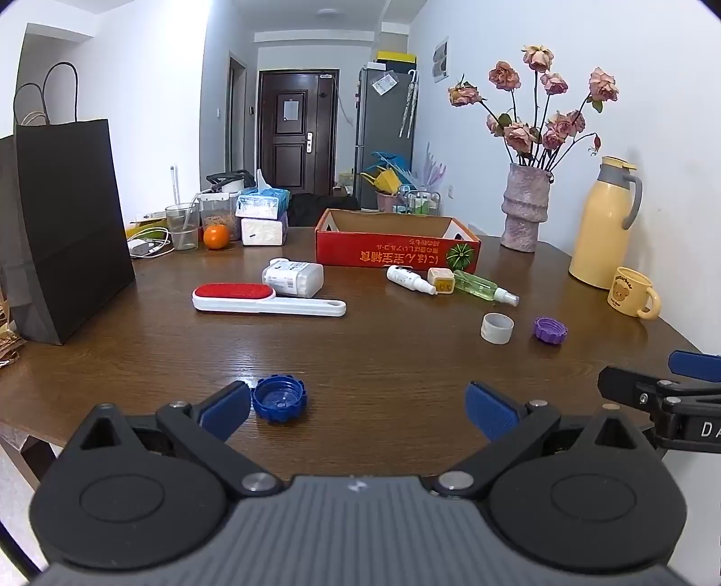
Please report the distance between the lens and the point at (x=469, y=533).
[A] 0.04 m
[B] 0.07 m
A
Please report the distance between the lens and the point at (x=416, y=208).
[A] 1.37 m
[B] 2.28 m
[C] 6.29 m
[D] 3.78 m
B
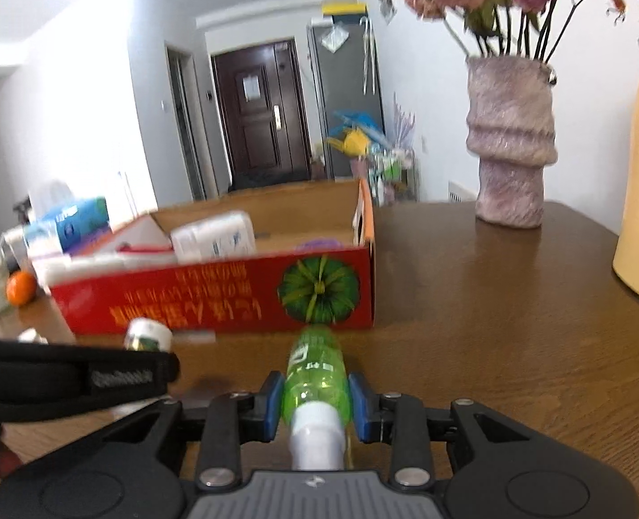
Please report the distance between the lens and the point at (x=155, y=49).
[A] 1.17 m
[B] 2.50 m
[C] 5.33 m
[D] 11.35 m
B
Please report the distance between the lens and the point at (x=464, y=101).
[A] 1.08 m
[B] 6.67 m
[C] 3.64 m
[D] 1.98 m
A
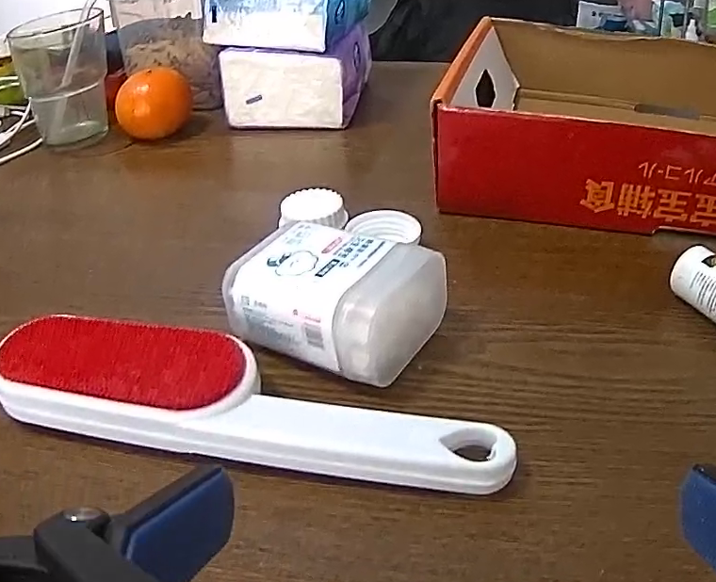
Please report the distance between the lens and the point at (x=402, y=473).
[A] 0.15 m
[B] 0.25 m
B
Please report the distance between the lens and the point at (x=45, y=346).
[A] 0.30 m
[B] 0.61 m
A
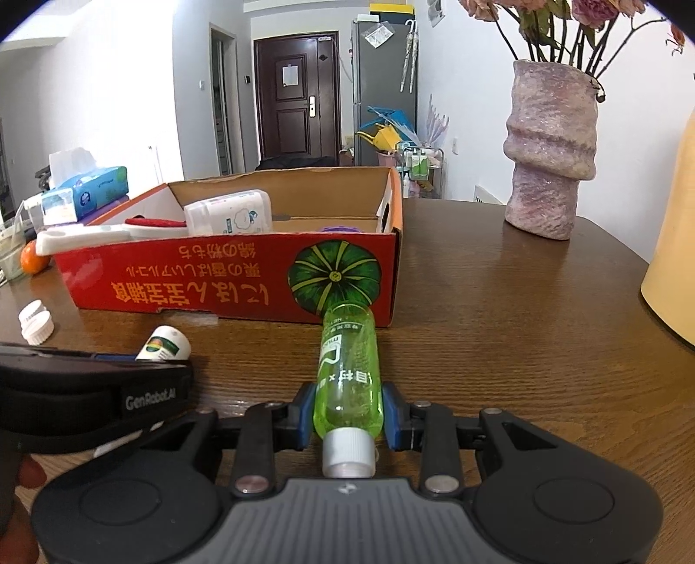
Please report the distance between the lens and the point at (x=245, y=280).
[A] 0.92 m
[B] 0.10 m
[C] 0.21 m
[D] 0.44 m
C
Please report the distance between the lens and the point at (x=559, y=478).
[A] 0.09 m
[B] 0.05 m
B
